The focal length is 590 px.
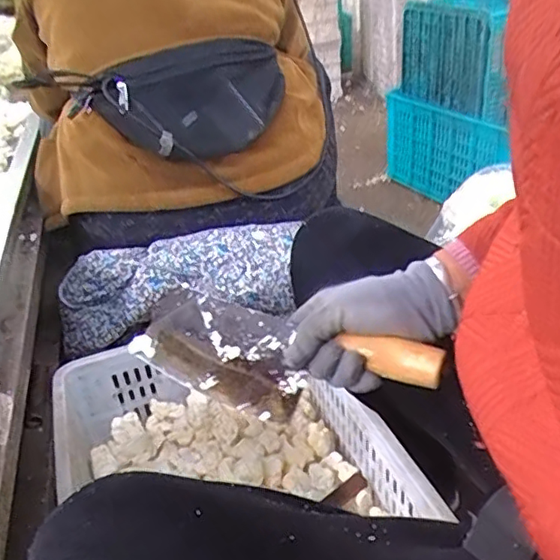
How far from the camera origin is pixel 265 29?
86.2cm

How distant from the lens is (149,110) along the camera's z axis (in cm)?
72.5

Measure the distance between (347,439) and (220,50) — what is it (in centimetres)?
53.2

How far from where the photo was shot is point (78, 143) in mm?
796

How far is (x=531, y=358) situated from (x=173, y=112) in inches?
23.84

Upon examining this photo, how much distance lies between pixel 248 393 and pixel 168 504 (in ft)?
0.549

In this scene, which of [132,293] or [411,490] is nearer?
[411,490]

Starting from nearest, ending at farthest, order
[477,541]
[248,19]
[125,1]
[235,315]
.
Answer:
[477,541] < [235,315] < [125,1] < [248,19]

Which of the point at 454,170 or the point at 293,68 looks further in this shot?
the point at 454,170

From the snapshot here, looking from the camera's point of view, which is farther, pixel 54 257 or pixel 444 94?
pixel 444 94

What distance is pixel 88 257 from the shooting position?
2.699 feet

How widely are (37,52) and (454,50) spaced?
1.119m

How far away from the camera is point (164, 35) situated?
83.4 centimetres

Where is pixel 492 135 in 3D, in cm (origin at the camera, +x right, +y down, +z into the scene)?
(54.1, -36.9, 150.1)

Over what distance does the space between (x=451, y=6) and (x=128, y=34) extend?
108.4cm

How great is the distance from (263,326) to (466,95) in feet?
4.239

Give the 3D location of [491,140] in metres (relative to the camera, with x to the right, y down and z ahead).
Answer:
(0.536, -0.353, 1.493)

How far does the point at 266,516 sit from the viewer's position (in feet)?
1.023

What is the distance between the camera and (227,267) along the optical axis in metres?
0.775

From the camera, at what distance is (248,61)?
80.3 centimetres

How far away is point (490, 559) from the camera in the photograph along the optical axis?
31.6 centimetres

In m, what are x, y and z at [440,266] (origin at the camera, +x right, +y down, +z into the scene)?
(0.123, -0.010, 0.453)

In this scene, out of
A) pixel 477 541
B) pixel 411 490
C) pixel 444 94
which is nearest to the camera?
pixel 477 541
